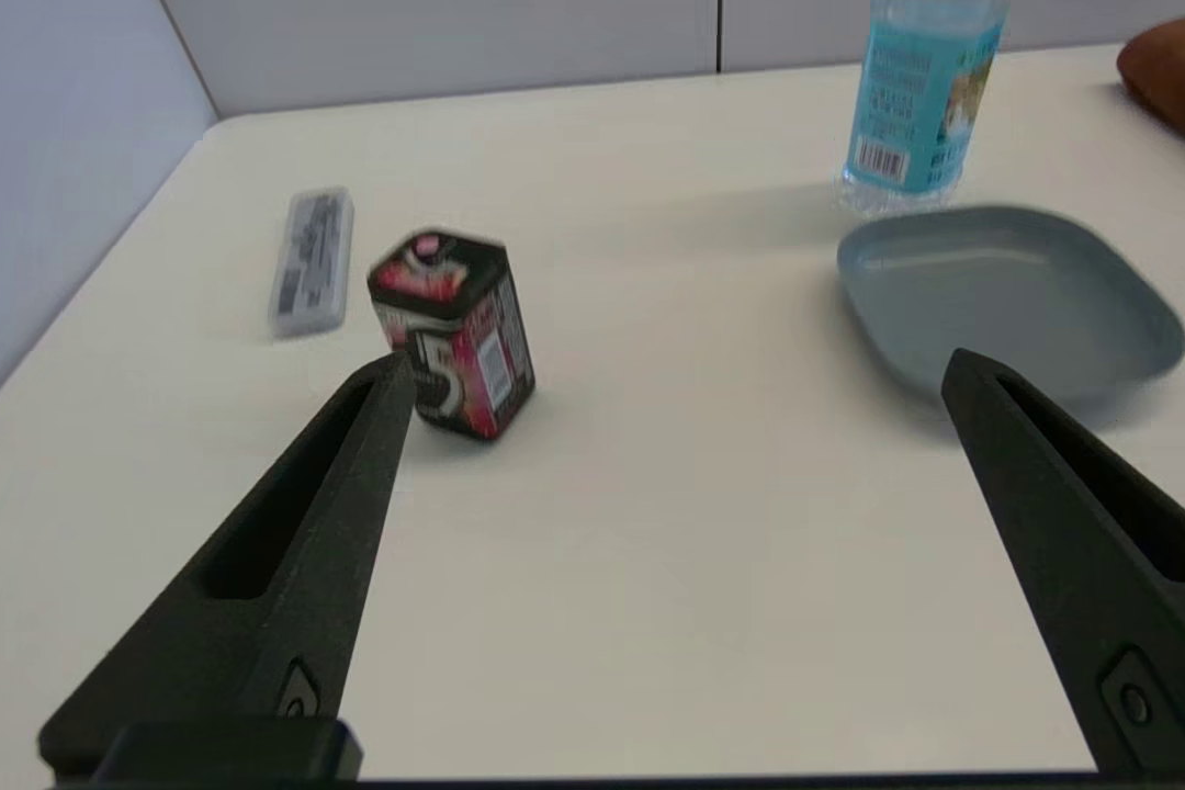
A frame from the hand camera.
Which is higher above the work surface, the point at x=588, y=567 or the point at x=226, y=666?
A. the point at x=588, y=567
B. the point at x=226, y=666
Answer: B
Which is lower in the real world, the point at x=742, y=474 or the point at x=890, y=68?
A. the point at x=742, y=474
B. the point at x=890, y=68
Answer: A
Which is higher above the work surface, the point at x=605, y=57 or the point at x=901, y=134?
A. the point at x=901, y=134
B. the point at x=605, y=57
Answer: A
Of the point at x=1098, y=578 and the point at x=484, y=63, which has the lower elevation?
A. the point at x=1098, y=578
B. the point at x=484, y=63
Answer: B
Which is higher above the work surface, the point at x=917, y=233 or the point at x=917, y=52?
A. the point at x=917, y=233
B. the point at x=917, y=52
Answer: B
